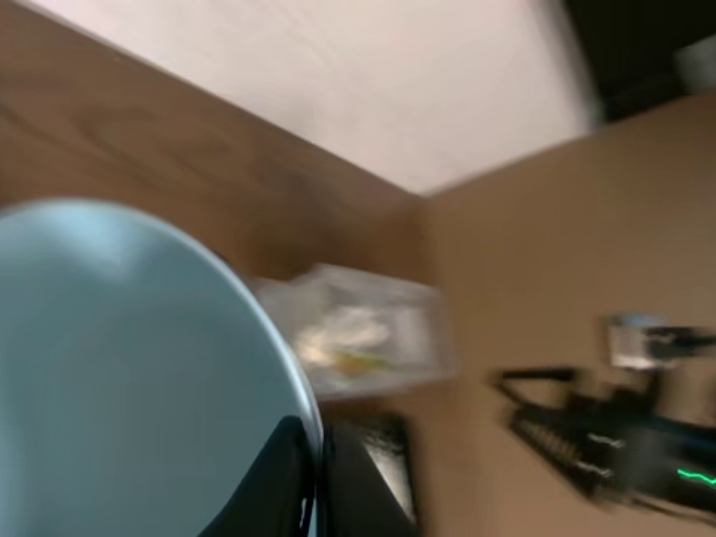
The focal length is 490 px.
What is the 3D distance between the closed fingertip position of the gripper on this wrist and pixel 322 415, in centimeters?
54.1

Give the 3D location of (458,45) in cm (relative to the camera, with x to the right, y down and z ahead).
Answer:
(12.6, -28.3, 62.6)

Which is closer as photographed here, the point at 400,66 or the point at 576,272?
the point at 400,66

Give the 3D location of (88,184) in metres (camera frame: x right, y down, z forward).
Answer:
(-0.246, -0.077, 0.420)

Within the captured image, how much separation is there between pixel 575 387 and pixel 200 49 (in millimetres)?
508

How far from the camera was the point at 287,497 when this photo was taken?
6.4cm

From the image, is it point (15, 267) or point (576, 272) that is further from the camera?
point (576, 272)

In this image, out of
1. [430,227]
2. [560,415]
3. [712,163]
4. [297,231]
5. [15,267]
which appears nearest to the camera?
[15,267]

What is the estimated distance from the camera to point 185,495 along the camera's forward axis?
5.08 inches

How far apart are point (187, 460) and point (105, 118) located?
0.430 meters

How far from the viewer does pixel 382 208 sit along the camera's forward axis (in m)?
0.948

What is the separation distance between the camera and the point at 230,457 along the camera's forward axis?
5.02 inches

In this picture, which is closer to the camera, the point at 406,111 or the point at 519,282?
the point at 406,111

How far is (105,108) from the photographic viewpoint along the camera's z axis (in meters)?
0.457

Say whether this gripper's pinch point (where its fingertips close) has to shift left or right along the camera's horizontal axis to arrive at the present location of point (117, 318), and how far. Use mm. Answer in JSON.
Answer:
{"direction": "left", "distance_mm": 62}

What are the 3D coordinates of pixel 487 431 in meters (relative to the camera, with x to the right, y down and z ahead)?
(0.259, 0.331, 1.005)

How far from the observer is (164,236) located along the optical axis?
13.8cm

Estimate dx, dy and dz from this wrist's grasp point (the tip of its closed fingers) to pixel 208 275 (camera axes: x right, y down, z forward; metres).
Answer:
(-0.034, -0.032, 0.041)

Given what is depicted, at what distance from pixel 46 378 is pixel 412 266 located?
87.6 centimetres

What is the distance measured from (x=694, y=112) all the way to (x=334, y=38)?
690mm

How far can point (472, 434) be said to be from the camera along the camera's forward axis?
100.9 centimetres

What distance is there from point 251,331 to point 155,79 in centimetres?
50.0

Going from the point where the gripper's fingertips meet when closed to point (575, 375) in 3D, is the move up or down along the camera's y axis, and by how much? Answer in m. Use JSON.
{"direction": "down", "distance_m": 0.061}

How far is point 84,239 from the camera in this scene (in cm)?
13.6

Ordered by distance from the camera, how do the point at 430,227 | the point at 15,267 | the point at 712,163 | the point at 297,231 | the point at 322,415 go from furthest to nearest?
the point at 430,227
the point at 712,163
the point at 297,231
the point at 322,415
the point at 15,267

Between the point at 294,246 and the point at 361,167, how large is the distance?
316mm

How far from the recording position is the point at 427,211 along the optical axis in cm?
112.1
